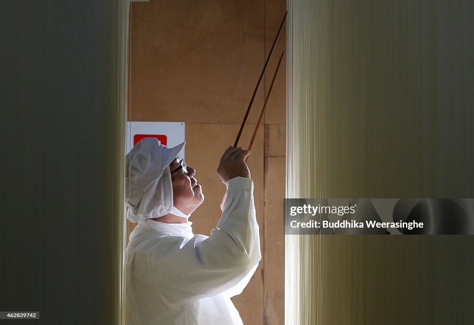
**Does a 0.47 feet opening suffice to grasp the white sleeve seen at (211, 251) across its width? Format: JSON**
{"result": false}

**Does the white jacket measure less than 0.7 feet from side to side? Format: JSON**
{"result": false}

